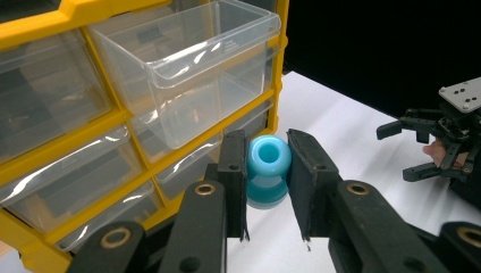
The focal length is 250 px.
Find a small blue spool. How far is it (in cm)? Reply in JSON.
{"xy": [269, 156], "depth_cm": 9.9}
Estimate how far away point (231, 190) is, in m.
0.077
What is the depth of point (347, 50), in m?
1.090
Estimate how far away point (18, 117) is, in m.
0.183
